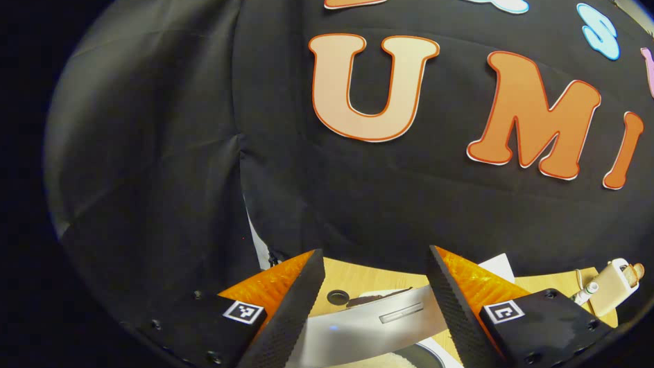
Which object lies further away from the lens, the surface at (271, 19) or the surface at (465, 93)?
The surface at (271, 19)

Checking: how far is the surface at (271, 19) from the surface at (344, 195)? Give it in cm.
60.1 cm

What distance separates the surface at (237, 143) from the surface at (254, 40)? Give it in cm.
35.4 cm

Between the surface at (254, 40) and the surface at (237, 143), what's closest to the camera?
The surface at (254, 40)

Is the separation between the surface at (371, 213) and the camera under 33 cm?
No

